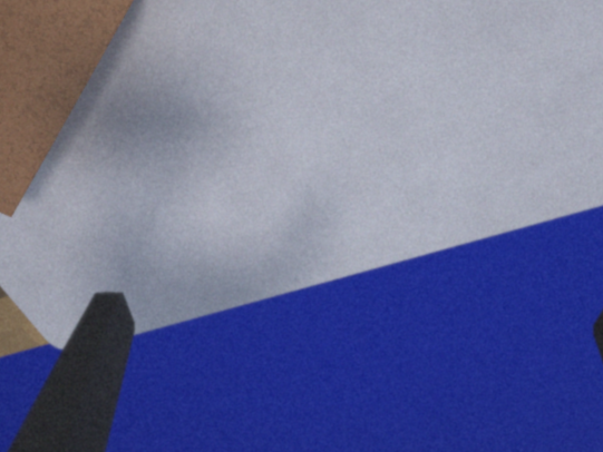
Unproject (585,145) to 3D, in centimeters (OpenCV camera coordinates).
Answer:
(17.7, -5.0, 34.2)

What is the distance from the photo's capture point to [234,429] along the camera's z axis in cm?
167.9

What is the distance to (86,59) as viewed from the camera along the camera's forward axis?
22.9 cm

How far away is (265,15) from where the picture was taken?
0.917ft

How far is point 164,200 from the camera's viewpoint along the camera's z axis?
0.34 m

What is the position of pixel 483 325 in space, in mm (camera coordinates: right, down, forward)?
(493, 270, 1508)

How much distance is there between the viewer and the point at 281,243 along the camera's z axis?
0.37m

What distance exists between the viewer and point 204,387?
1.55m

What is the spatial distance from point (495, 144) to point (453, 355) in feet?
4.40

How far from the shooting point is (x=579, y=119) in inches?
13.03

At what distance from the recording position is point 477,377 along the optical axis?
5.392ft
